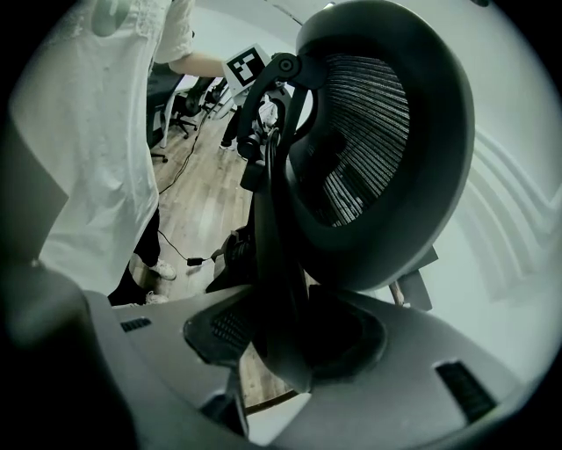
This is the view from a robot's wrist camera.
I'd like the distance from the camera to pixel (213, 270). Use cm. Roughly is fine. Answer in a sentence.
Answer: I'd estimate 90 centimetres.
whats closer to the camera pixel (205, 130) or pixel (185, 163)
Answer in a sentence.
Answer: Pixel (185, 163) is closer to the camera.
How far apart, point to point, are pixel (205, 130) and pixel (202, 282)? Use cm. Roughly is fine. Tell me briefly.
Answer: Close to 233 centimetres.
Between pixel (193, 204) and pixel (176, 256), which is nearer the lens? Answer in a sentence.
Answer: I'd say pixel (176, 256).
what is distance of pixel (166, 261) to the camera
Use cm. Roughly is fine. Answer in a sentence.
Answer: The camera is 73 centimetres from pixel (166, 261).
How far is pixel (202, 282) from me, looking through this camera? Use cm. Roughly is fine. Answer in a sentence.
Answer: Its depth is about 81 centimetres.
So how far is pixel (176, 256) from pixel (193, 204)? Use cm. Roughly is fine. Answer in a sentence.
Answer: I'd say 50 centimetres.
